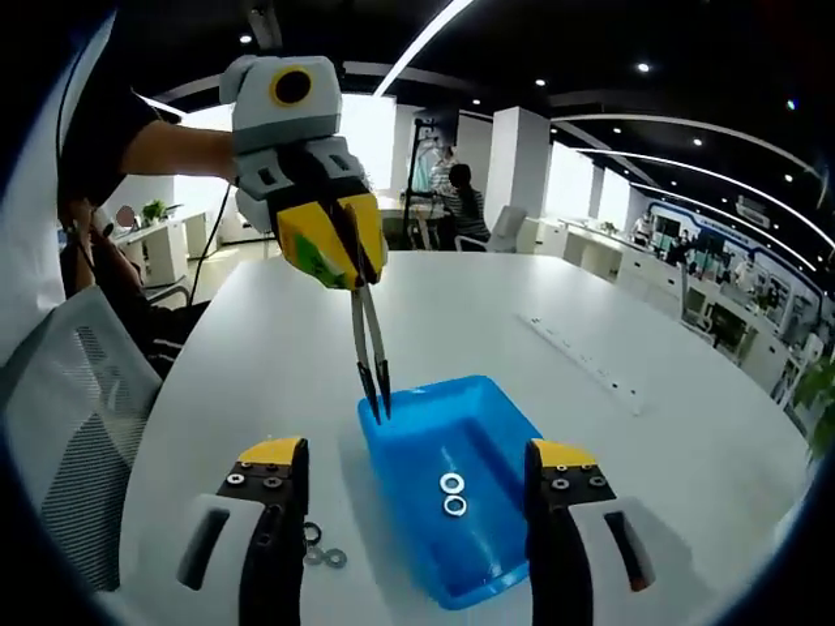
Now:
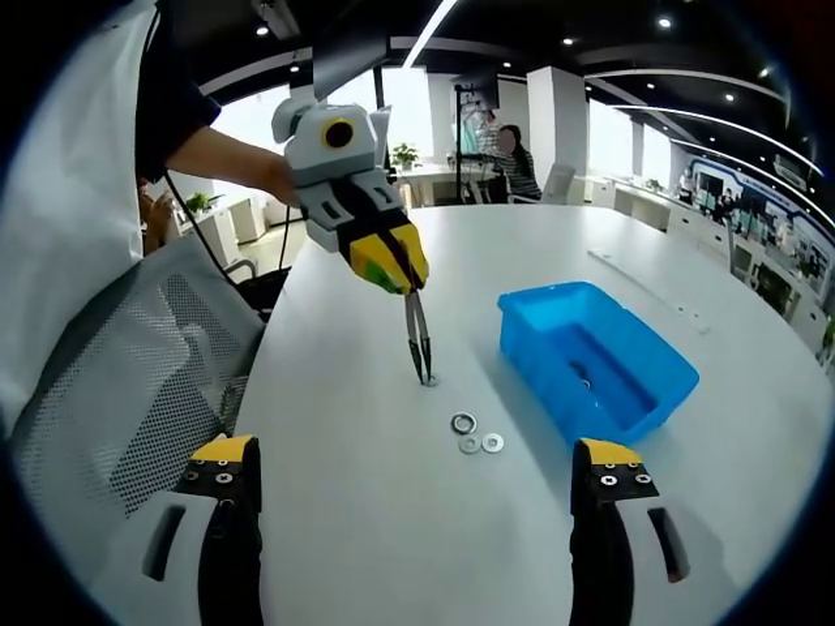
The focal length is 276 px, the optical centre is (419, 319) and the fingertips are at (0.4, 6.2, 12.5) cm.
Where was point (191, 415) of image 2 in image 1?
[101, 471]
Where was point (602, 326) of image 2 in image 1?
[496, 426]
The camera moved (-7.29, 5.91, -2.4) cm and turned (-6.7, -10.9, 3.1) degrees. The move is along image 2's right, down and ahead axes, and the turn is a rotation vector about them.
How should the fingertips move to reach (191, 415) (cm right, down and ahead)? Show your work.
Same point in image 1: (101, 471)
Lens distortion: too large to triangulate
Depth ~ 17.4 cm
Right of the camera ~ -20.6 cm
Down from the camera ~ 8.7 cm
Offset = (right, down, depth) - fingertips = (-20.6, 8.7, 17.4) - (0.4, 6.2, 12.5) = (-21.0, 2.5, 4.9) cm
Would closing now pinch that exact spot? no
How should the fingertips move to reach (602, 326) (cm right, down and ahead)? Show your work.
Same point in image 1: (496, 426)
Lens distortion: too large to triangulate
Depth ~ 24.3 cm
Right of the camera ~ 19.1 cm
Down from the camera ~ 0.8 cm
Offset = (right, down, depth) - fingertips = (19.1, 0.8, 24.3) - (0.4, 6.2, 12.5) = (18.7, -5.4, 11.8) cm
Would closing now pinch that exact spot? no
